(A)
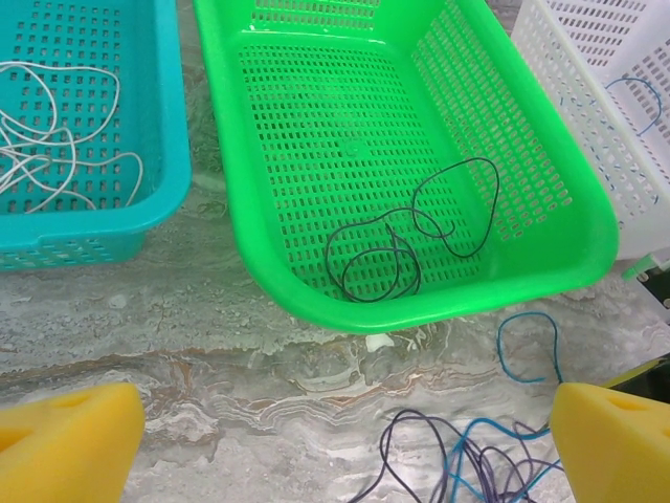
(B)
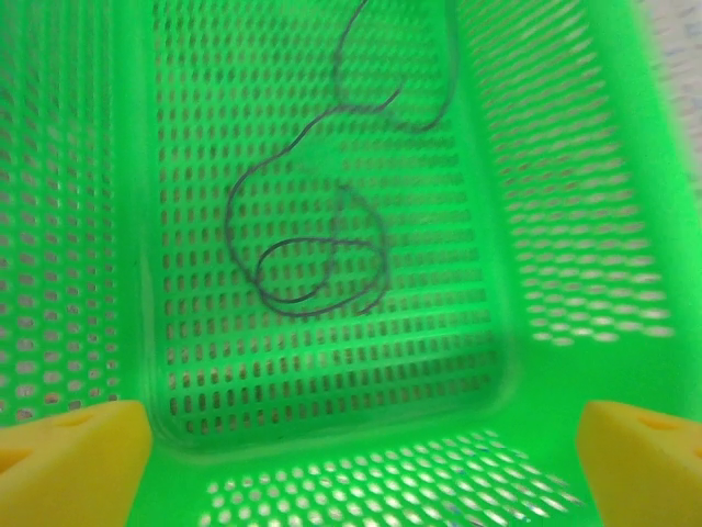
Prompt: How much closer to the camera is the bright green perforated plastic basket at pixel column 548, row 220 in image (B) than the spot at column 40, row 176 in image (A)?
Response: 6.8cm

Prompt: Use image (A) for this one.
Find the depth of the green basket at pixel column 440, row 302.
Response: about 21.7cm

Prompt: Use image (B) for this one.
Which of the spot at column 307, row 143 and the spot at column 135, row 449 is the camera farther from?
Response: the spot at column 307, row 143

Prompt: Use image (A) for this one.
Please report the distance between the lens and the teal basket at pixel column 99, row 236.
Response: about 18.0cm

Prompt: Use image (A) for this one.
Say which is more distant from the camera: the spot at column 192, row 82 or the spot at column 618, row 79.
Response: the spot at column 618, row 79

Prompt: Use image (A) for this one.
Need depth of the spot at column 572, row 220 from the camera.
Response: about 29.9cm

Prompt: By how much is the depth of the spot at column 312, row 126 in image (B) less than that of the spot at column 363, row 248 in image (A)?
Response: 8.3cm

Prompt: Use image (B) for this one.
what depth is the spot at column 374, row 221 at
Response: about 24.0cm

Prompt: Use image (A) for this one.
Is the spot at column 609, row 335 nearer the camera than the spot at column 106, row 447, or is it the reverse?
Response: the spot at column 106, row 447

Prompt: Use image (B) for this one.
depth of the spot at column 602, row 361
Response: about 19.0cm

